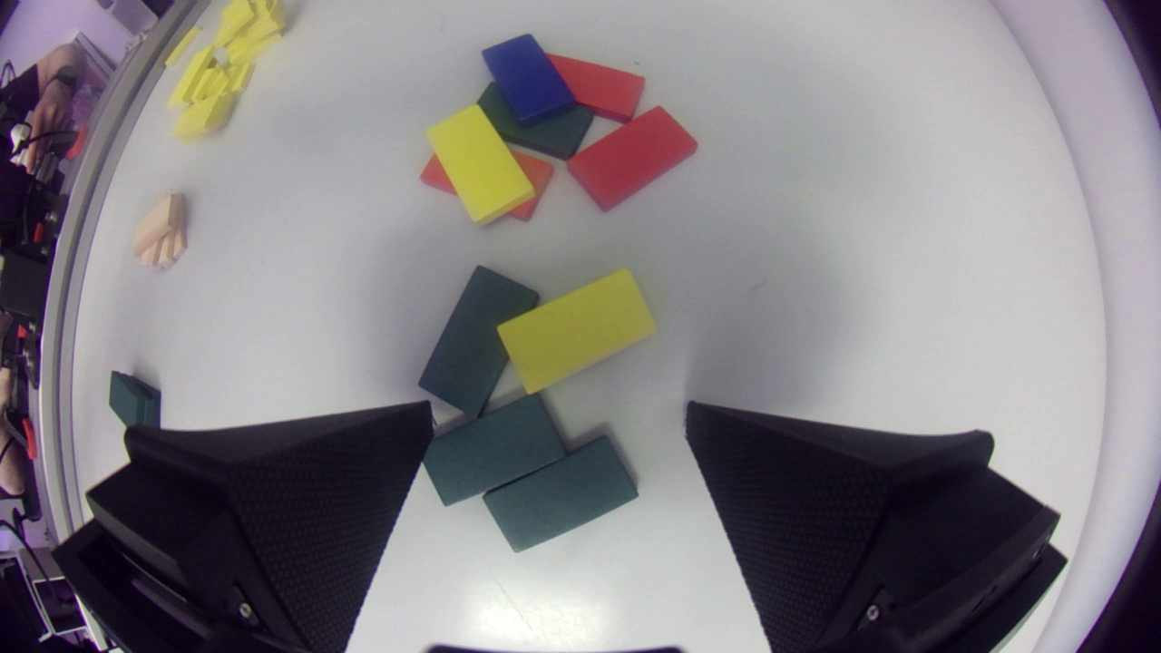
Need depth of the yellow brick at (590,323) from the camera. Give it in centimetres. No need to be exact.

Roughly 12 centimeters from the viewpoint.

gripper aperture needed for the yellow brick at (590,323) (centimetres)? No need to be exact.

2 centimeters, roughly.

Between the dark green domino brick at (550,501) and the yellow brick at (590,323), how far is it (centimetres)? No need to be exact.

I get 5 centimeters.

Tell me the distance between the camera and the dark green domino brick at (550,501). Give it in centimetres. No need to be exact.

Its depth is about 11 centimeters.

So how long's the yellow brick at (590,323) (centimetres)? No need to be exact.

Roughly 4 centimeters at its longest.

